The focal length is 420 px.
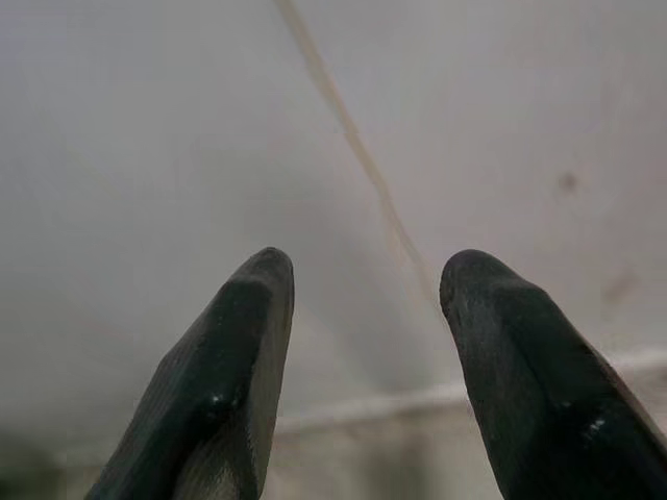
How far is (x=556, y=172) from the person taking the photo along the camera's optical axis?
0.995ft

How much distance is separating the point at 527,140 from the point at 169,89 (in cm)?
22.7

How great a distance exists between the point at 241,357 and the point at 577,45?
0.846ft

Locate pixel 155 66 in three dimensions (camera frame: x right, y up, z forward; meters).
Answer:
(-0.096, 0.098, 0.230)

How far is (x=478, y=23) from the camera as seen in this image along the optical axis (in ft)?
0.719

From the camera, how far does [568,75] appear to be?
0.804 feet

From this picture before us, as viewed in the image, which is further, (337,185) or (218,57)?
(337,185)

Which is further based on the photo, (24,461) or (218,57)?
(24,461)

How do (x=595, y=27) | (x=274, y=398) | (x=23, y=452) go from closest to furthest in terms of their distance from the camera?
1. (x=274, y=398)
2. (x=595, y=27)
3. (x=23, y=452)

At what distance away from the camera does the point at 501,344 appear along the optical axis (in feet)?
0.226

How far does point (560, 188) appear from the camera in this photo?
1.038 ft

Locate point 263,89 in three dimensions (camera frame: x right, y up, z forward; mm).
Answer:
(-40, 91, 245)

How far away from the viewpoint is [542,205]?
32.9 centimetres

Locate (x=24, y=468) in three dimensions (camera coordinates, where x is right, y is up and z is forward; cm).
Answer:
(-64.8, -46.5, 89.7)

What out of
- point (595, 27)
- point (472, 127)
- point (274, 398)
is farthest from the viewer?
point (472, 127)

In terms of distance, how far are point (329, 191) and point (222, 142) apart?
84 mm

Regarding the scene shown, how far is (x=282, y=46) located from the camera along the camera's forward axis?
0.225 meters

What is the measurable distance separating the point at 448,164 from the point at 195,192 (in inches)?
7.16

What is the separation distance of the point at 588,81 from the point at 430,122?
93 mm

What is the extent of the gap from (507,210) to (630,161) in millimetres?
87

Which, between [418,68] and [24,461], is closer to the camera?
[418,68]

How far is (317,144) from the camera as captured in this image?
279 millimetres

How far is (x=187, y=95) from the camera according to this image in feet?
0.804
